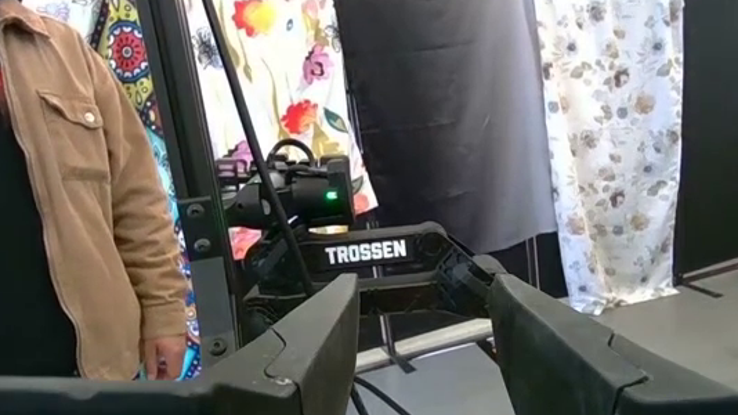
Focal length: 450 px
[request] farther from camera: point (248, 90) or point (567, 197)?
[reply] Point (567, 197).
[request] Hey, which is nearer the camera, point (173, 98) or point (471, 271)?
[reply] Point (173, 98).
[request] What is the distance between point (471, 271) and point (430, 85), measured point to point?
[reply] 1.81 m.
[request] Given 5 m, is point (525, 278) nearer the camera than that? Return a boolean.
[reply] True
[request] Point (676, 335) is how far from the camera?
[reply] 2.21 m.
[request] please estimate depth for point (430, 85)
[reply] 2.15 m.
